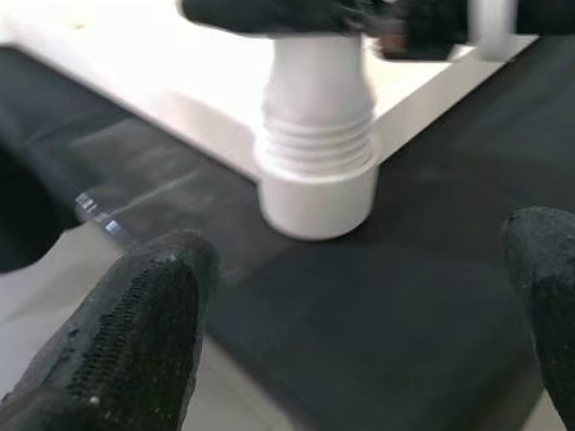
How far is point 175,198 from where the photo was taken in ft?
0.94

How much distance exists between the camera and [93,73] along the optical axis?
35.8 centimetres

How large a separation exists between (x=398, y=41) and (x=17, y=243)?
89.6 centimetres

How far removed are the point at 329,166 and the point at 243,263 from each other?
0.211 feet

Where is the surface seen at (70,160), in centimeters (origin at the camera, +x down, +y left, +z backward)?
(-3.3, 12.9, -31.7)

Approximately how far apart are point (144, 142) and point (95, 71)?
0.07 m

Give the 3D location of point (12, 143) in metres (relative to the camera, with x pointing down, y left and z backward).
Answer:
(-0.047, 0.177, -0.343)

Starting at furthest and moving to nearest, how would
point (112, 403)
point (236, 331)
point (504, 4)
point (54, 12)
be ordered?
point (54, 12) > point (236, 331) > point (504, 4) > point (112, 403)

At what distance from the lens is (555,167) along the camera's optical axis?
0.29 meters

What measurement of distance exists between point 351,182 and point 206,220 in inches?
3.31

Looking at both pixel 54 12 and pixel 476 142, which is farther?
pixel 54 12

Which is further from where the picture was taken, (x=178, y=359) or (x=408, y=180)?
(x=408, y=180)

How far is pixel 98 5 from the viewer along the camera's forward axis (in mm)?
440

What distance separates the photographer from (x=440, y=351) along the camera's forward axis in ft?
0.69

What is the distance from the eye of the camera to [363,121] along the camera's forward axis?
0.704 feet

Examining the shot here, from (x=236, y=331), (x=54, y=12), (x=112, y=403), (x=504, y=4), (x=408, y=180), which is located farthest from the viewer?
(x=54, y=12)

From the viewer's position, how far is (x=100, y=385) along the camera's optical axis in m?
0.06

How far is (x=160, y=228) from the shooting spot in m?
0.27

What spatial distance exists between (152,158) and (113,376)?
0.26 m

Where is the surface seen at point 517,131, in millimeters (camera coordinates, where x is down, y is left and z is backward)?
(-54, -148, -321)

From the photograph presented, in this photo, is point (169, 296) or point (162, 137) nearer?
point (169, 296)

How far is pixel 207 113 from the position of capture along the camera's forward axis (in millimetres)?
290

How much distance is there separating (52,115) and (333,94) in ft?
0.77
